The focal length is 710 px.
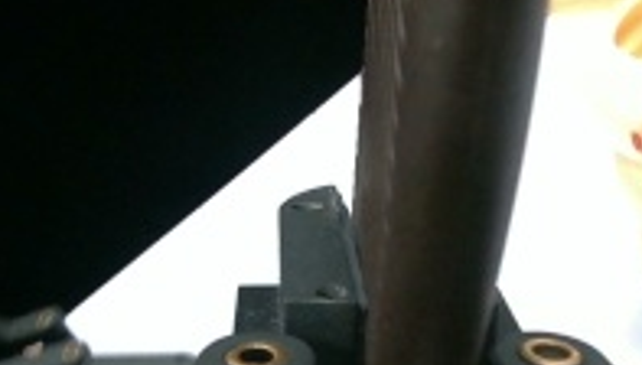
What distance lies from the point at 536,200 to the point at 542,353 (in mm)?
282

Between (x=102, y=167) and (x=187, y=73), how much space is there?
21.9 centimetres

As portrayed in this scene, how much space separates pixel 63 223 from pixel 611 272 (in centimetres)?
105.9

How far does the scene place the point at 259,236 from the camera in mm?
456

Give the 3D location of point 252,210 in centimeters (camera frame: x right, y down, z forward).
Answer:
(-4.8, 2.0, 49.5)

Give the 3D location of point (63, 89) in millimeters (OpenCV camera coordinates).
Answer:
(-415, -147, 1155)

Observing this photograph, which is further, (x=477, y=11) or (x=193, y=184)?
(x=193, y=184)

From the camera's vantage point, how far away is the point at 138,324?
44.4 centimetres

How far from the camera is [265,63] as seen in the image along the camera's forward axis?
1.320 meters

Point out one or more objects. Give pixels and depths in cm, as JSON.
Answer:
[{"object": "comb", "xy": [444, 200], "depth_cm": 5.7}]

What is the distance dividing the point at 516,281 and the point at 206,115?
103.3 centimetres

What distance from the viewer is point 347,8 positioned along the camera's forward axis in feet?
4.528

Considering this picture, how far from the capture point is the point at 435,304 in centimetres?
6.1

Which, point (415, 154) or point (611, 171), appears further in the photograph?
point (611, 171)

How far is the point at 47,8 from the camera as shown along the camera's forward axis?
112.5 centimetres

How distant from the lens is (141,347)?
420mm

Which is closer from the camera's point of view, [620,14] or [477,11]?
[477,11]

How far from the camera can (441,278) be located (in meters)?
0.060
